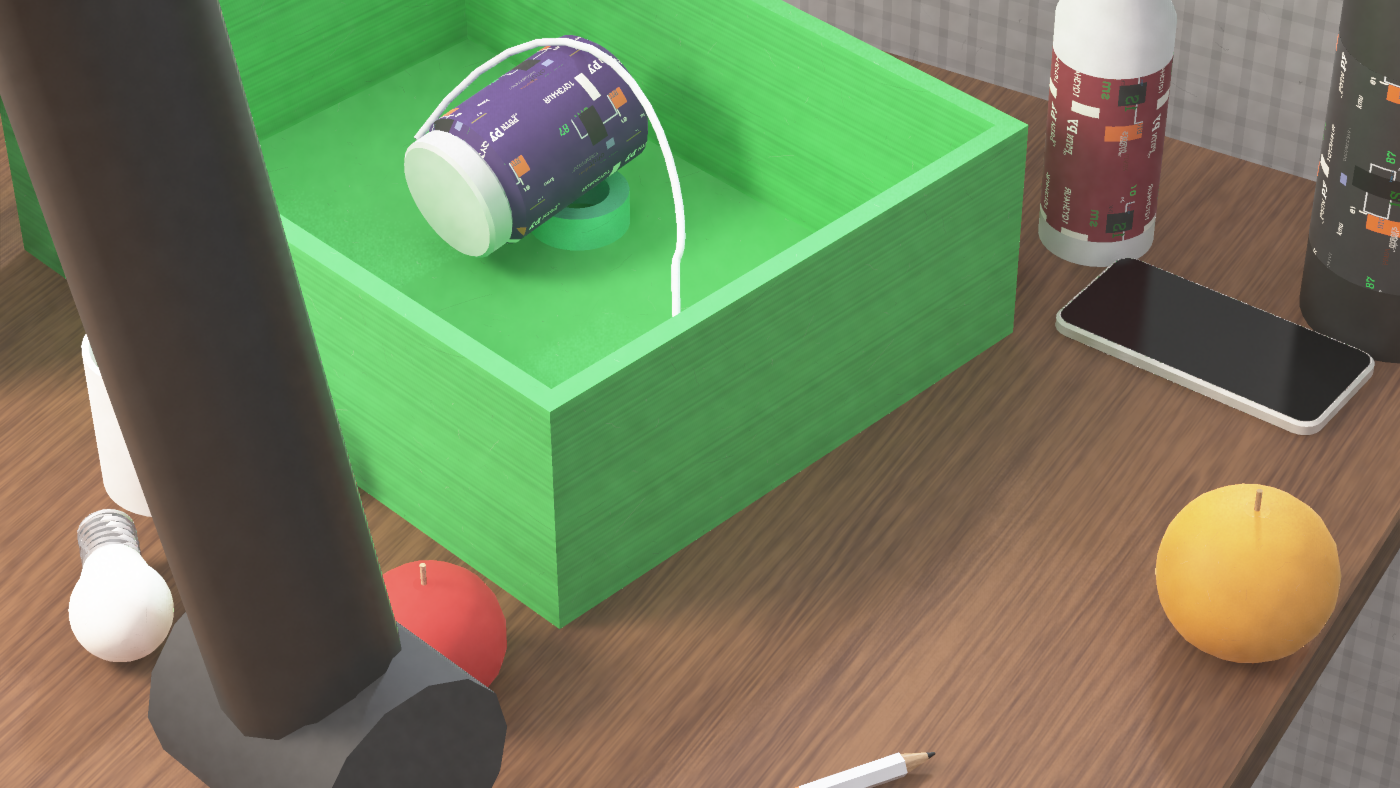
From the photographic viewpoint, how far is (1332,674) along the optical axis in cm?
214.3

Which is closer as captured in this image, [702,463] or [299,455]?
[299,455]

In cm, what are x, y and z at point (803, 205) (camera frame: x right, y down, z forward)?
(5.2, -9.5, 151.6)

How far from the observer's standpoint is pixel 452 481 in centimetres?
130.3

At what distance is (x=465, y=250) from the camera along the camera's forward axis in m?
1.474

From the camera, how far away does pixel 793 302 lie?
1310 millimetres

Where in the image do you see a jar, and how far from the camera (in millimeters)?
(525, 148), 1444 millimeters

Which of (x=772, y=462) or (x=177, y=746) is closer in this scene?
(x=177, y=746)

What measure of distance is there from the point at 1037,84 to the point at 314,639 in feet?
3.574

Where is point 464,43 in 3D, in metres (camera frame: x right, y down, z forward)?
(-0.131, -0.195, 1.664)

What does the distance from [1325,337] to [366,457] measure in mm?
463

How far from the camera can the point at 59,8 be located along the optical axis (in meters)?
0.814

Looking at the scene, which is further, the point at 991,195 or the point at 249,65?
the point at 249,65

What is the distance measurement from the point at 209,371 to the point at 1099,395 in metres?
0.609

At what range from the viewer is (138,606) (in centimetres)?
125.3

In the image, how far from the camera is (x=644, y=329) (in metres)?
1.456

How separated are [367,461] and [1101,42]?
0.400m

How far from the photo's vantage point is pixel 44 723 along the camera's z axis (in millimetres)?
1249
